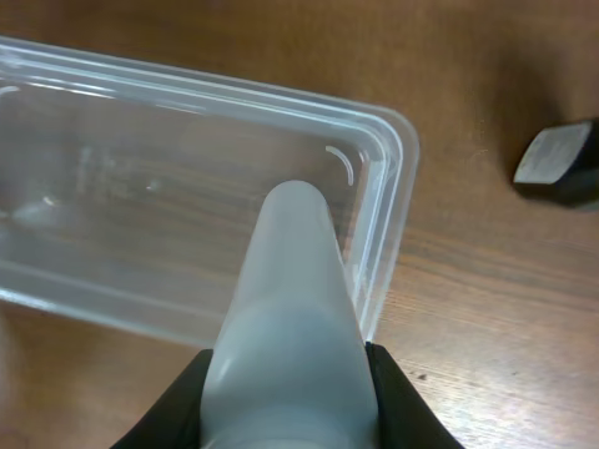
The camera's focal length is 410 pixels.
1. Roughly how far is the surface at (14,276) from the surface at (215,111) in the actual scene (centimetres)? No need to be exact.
I get 21 centimetres.
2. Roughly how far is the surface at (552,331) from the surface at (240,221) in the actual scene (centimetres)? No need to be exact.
I get 23 centimetres.
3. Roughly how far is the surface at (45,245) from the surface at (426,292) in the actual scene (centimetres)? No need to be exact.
I get 29 centimetres.
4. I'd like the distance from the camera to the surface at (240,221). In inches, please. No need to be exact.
Approximately 12 inches.
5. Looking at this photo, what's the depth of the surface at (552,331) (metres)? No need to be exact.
The depth is 0.30 metres.
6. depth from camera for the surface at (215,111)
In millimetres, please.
Its depth is about 287 millimetres.
